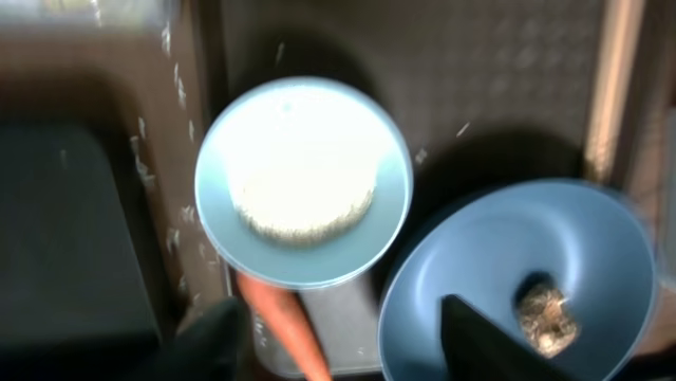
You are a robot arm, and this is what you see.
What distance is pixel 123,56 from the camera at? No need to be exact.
Roughly 21 centimetres.
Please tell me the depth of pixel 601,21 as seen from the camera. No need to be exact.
Roughly 22 centimetres.
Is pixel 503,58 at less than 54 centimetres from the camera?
Yes.
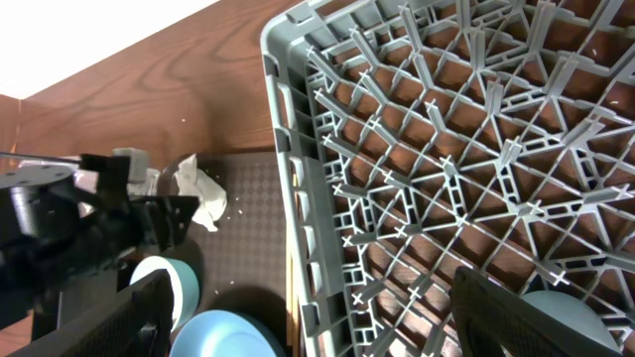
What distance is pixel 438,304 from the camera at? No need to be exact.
Roughly 35 centimetres.
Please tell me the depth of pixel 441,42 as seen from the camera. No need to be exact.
Roughly 38 centimetres.
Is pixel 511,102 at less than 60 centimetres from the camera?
Yes.
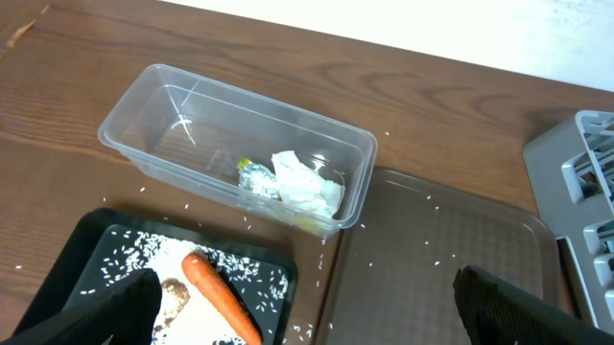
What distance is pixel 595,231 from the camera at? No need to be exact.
Roughly 40 centimetres.
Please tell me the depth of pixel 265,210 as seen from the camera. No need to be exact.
Roughly 39 centimetres.
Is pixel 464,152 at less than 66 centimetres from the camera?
Yes.
